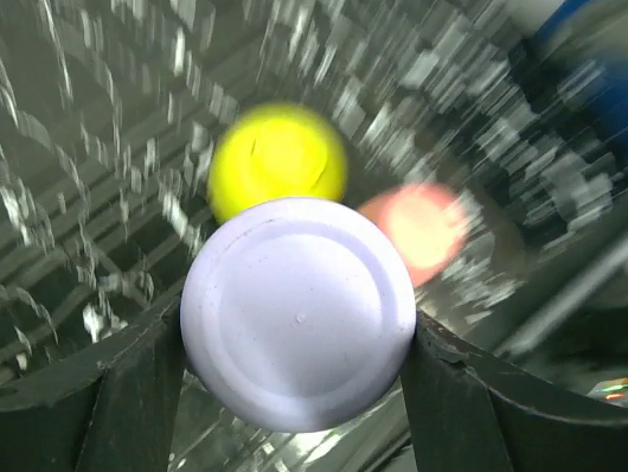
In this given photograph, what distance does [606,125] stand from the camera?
502 millimetres

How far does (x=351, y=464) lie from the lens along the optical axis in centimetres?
36.4

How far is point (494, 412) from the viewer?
0.245 feet

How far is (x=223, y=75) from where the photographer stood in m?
0.42

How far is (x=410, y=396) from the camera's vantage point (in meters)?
0.13

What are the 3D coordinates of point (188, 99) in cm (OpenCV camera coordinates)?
(-10.9, -11.9, 40.4)

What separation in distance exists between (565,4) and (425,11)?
0.579 ft

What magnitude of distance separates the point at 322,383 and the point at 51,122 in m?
0.36

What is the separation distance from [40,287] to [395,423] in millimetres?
301

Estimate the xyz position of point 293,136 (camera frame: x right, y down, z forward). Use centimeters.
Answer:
(-1.5, -6.9, 32.5)

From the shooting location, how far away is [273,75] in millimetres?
427

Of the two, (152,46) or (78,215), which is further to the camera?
(152,46)

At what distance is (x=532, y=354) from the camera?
41.3 cm

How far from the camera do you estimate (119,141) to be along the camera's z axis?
38.1 centimetres

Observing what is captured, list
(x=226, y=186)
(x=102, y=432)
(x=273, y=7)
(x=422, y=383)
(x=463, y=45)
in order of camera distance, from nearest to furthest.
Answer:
1. (x=102, y=432)
2. (x=422, y=383)
3. (x=226, y=186)
4. (x=273, y=7)
5. (x=463, y=45)

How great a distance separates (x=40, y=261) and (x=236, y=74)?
0.749 feet

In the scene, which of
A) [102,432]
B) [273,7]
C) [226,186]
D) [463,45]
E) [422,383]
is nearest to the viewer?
[102,432]

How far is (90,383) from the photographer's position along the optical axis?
0.08 meters

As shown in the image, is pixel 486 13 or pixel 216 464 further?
pixel 486 13

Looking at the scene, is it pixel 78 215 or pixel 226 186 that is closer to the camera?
pixel 226 186

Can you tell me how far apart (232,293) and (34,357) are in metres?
0.29

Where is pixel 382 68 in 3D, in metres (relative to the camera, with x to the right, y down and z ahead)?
(0.066, -0.163, 0.456)

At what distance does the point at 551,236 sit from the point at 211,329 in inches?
16.79
